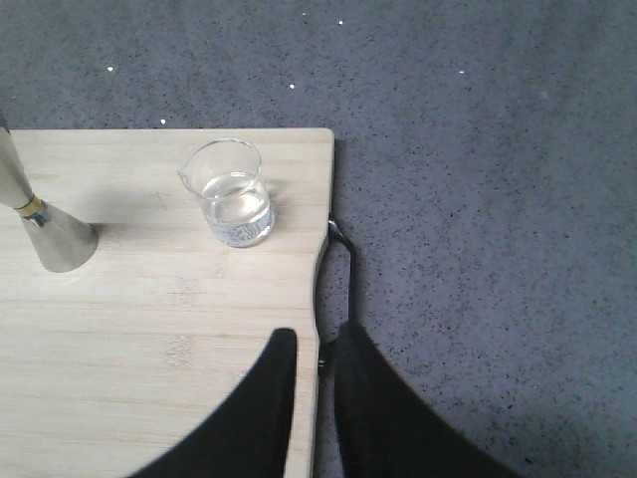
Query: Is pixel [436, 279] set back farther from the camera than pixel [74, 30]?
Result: No.
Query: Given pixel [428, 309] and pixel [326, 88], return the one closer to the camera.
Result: Should be pixel [428, 309].
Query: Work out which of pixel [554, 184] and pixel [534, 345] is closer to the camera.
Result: Pixel [534, 345], by the look of it.
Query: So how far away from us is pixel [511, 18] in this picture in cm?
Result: Approximately 47.8cm.
